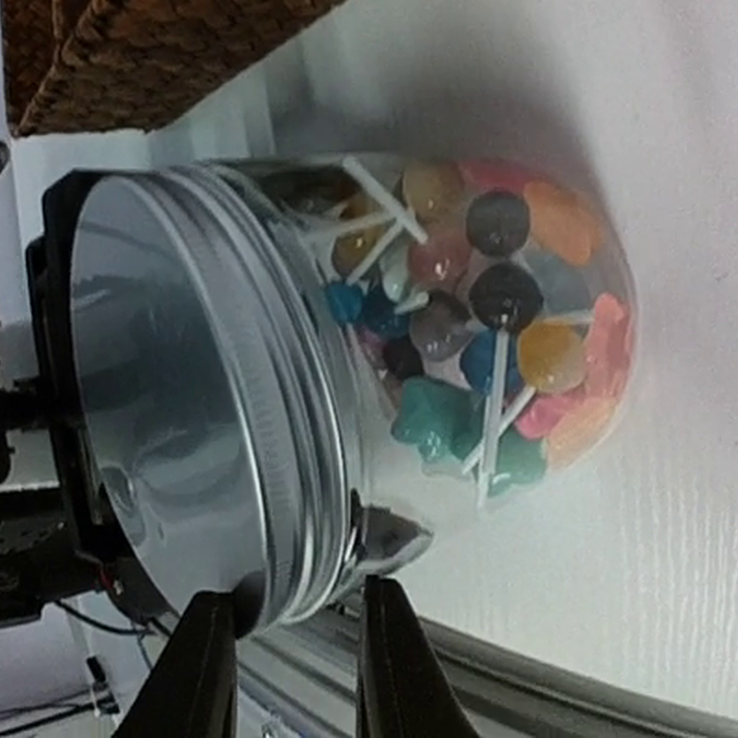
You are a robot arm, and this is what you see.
How far should the end effector advance along its axis to be level with the jar at (x=447, y=219)?
=> approx. 5.3 cm
How much lateral travel brings the tool tip in line with the jar at (x=447, y=219)?
=> 3.3 cm right
In the tool frame, where vertically is the jar at (x=447, y=219) compared with the gripper's line of pointing?
=> 4.8 cm up
